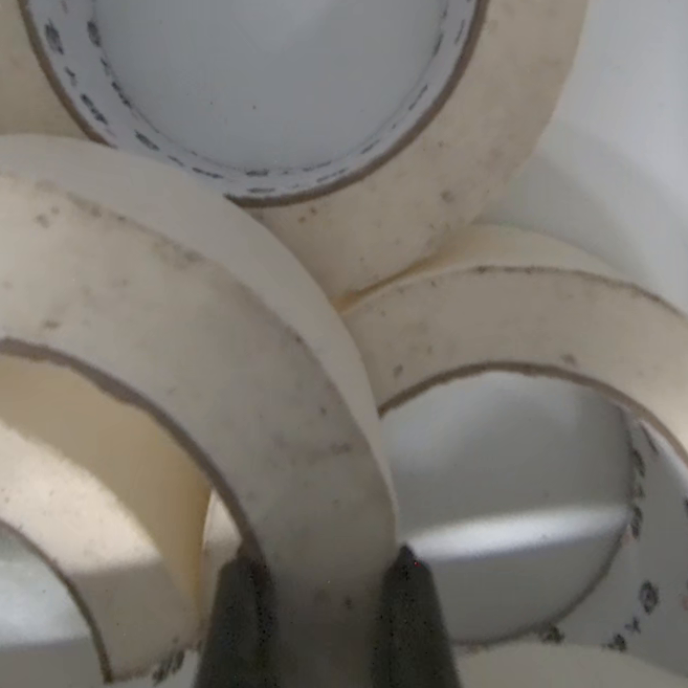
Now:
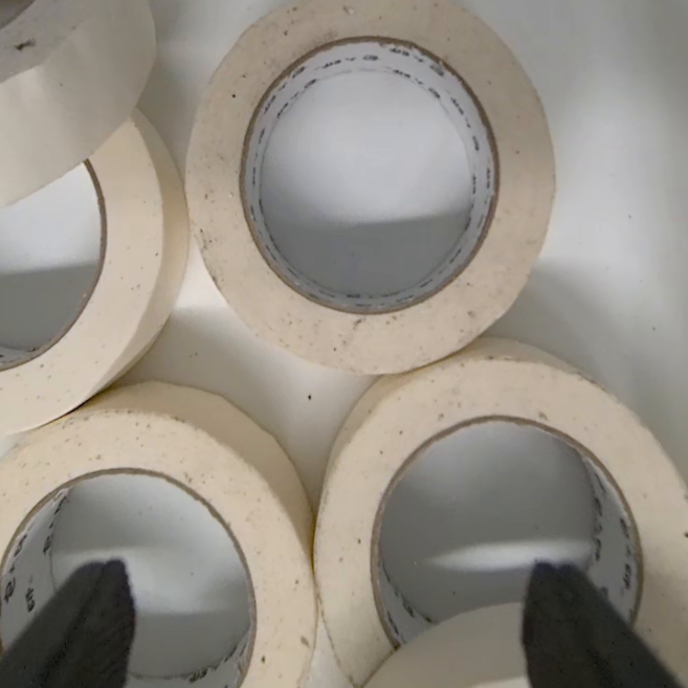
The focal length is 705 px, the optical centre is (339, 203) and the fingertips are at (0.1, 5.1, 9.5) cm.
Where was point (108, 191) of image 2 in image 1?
out of view
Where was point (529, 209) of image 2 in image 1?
[548, 4]
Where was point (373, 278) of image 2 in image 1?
[286, 143]
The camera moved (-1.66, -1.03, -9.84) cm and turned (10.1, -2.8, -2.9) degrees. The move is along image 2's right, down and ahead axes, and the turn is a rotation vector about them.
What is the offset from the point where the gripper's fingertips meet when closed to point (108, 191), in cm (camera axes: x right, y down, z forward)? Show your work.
Same point in image 1: out of view, so can't triangulate
Depth ≈ 23.0 cm
Right of the camera = (x - centre x) × depth / focal length = (108 - 339) × 23.0 / 705 = -7.5 cm
Down from the camera = (y - centre y) × depth / focal length = (191 - 203) × 23.0 / 705 = -0.4 cm
From the fingertips = (right, down, depth) - fingertips = (-7.5, -0.4, 23.0) - (0.1, 5.1, 9.5) = (-7.6, -5.5, 13.5) cm
Would the fingertips close on that exact spot? no
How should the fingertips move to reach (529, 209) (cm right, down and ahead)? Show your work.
Same point in image 1: (548, 4)
Lens distortion: small, but non-square pixels can throw off triangulation
Depth ≈ 22.4 cm
Right of the camera = (x - centre x) × depth / focal length = (529 - 339) × 22.4 / 705 = 6.0 cm
Down from the camera = (y - centre y) × depth / focal length = (209 - 203) × 22.4 / 705 = 0.2 cm
From the fingertips = (right, down, depth) - fingertips = (6.0, 0.2, 22.4) - (0.1, 5.1, 9.5) = (5.9, -4.9, 12.9) cm
Would the fingertips close on that exact spot? no
